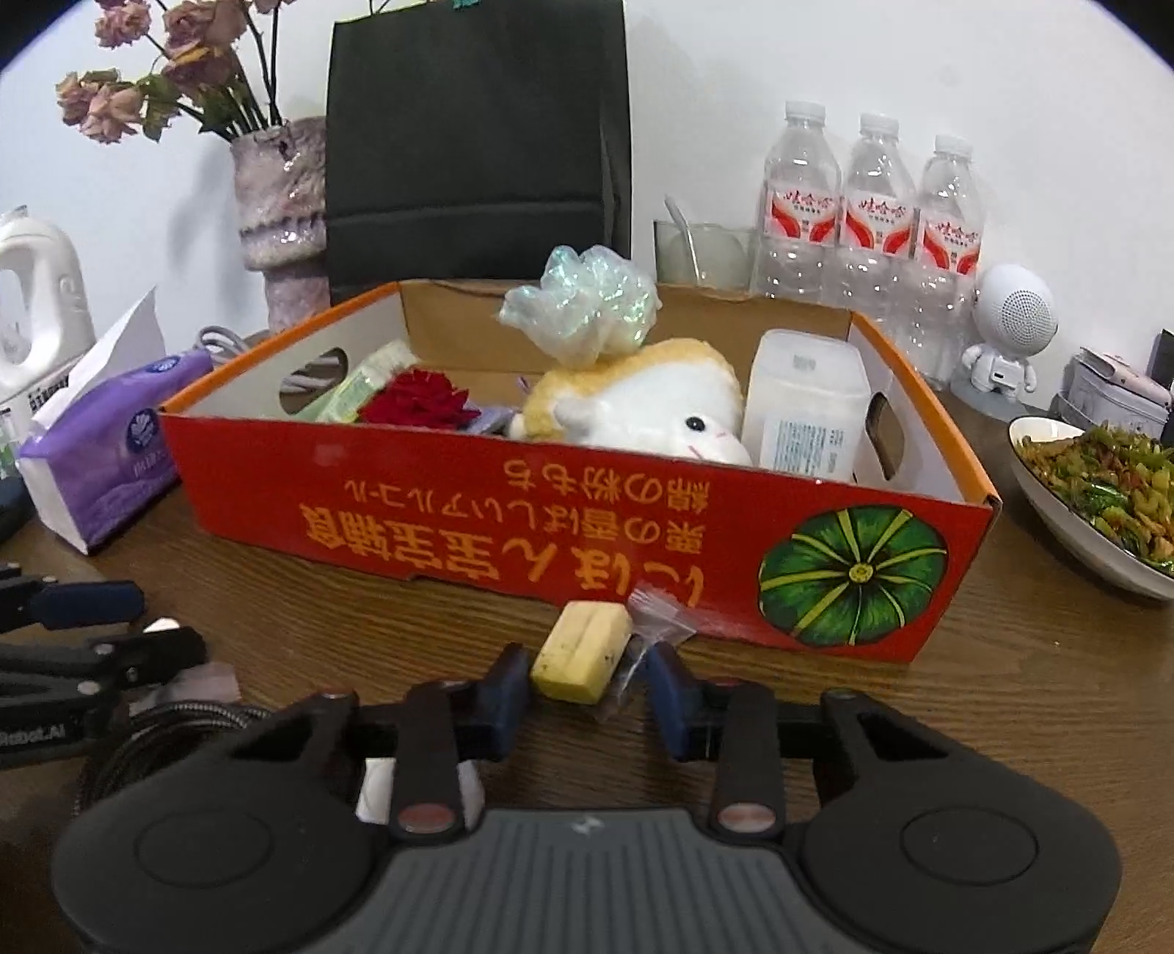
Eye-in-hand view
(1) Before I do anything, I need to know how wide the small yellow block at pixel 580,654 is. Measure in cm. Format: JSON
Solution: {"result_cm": 2.2}
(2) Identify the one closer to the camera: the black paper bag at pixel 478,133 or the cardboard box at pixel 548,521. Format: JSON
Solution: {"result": "cardboard box"}
